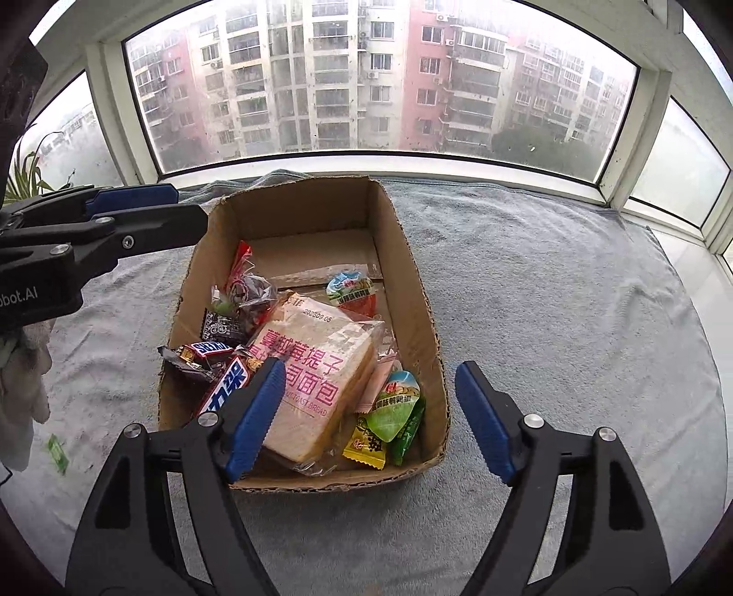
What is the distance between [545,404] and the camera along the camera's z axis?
7.35 inches

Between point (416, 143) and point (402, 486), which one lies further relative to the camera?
point (416, 143)

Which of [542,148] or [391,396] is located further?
[542,148]

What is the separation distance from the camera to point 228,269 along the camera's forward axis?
0.855 feet

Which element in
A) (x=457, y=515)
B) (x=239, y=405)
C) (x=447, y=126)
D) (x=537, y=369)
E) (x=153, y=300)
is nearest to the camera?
(x=239, y=405)

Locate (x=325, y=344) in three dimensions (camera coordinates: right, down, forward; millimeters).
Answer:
(-26, 32, 168)

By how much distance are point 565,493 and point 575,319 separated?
0.573 feet

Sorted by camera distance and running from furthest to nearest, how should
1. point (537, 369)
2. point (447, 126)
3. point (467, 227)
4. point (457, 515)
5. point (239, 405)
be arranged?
point (447, 126) > point (467, 227) > point (537, 369) > point (457, 515) > point (239, 405)

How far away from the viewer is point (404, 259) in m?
0.209

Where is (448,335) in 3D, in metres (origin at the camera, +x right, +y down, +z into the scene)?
(0.068, 0.037, 0.230)

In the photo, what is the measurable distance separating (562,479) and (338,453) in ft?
0.583

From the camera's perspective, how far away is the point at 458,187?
0.369m

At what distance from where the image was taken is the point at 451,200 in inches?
13.61

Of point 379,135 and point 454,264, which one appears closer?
point 454,264

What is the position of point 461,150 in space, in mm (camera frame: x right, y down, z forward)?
(143, -216, 380)

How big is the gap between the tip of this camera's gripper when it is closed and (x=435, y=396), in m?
0.048

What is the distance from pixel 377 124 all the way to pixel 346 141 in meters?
0.053

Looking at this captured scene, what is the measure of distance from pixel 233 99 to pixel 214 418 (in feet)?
1.373

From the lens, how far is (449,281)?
0.873 ft

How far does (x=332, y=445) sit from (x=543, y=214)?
0.395m

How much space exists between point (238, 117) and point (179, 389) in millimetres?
374

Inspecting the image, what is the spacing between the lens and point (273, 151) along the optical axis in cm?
37.9

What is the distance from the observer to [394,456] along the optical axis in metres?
0.152

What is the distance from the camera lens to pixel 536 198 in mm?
371

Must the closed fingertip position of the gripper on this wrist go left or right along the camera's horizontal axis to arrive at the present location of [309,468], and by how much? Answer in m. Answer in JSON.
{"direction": "left", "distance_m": 0.033}

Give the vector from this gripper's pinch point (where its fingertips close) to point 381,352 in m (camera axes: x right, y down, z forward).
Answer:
(0.009, 0.010, 0.084)

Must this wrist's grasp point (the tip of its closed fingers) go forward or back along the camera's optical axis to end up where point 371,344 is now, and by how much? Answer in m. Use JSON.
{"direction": "forward", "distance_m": 0.044}
